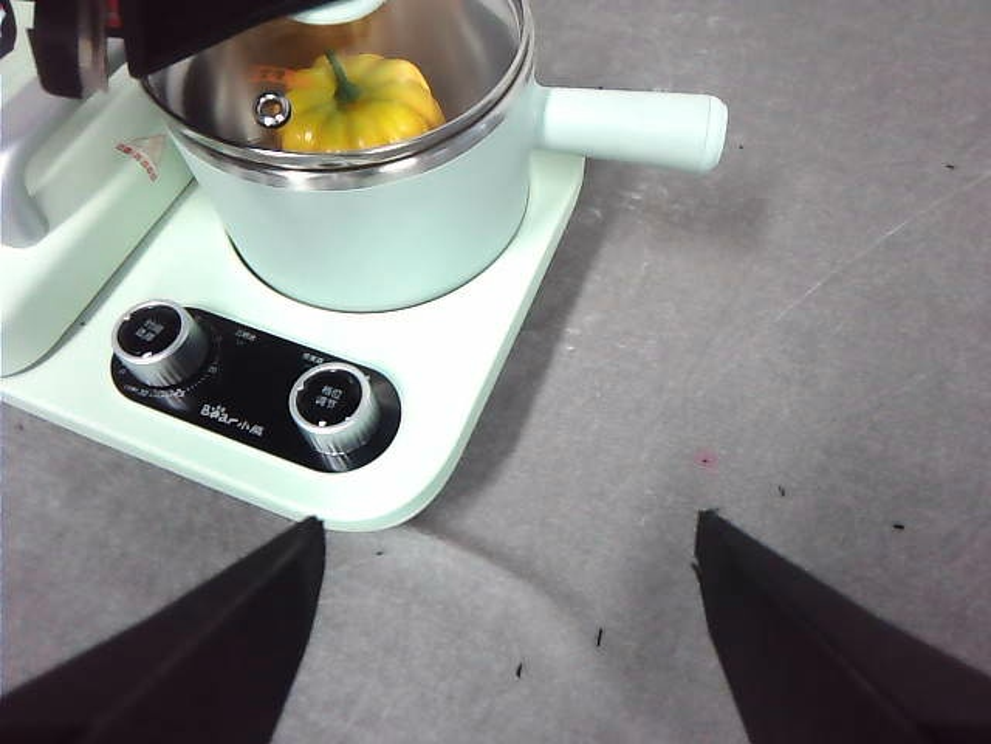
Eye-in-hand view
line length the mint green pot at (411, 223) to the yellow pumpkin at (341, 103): 80 millimeters.
